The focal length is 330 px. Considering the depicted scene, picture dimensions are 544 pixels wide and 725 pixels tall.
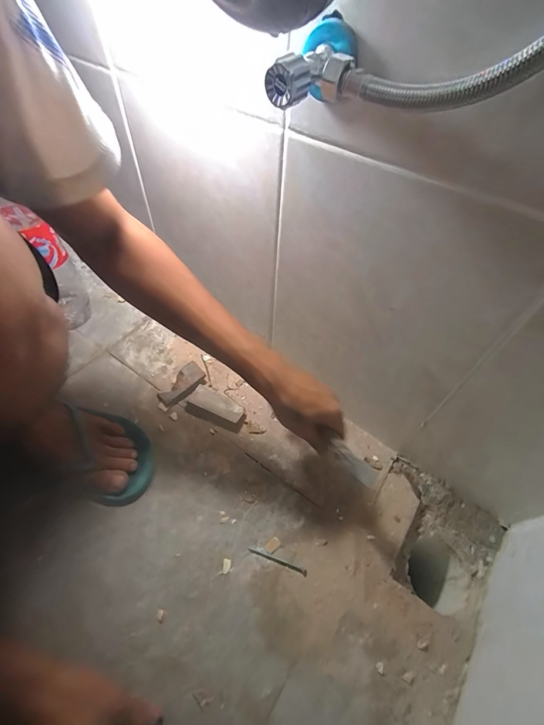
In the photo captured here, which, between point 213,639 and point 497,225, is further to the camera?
point 213,639

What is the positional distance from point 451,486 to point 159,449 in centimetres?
43.3

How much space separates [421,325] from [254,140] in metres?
0.252

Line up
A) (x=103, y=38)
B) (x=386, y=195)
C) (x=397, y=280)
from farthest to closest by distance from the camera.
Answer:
(x=103, y=38)
(x=397, y=280)
(x=386, y=195)

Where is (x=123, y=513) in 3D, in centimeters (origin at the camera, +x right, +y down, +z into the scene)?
(-19.5, 20.0, 43.6)

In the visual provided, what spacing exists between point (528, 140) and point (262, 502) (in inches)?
17.64

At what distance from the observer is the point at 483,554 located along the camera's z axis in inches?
17.70

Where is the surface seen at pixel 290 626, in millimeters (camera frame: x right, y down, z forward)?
(21, 301, 376)

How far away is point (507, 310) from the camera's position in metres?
0.277

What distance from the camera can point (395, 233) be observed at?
30.0cm

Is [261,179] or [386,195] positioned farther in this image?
[261,179]

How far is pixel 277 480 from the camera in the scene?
474 mm

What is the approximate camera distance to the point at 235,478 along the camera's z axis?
0.471m

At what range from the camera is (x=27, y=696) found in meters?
0.271

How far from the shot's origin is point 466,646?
1.232ft

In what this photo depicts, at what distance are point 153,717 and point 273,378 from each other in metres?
0.339

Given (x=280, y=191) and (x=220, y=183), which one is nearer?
(x=280, y=191)

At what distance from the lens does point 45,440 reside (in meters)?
0.434

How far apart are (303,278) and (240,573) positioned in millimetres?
370

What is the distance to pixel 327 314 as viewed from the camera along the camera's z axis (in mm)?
421

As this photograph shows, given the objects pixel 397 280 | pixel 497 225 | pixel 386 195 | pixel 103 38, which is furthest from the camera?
pixel 103 38

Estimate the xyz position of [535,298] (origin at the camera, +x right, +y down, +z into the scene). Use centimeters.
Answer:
(20.7, -5.0, 25.9)

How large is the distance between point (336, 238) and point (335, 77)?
136 mm
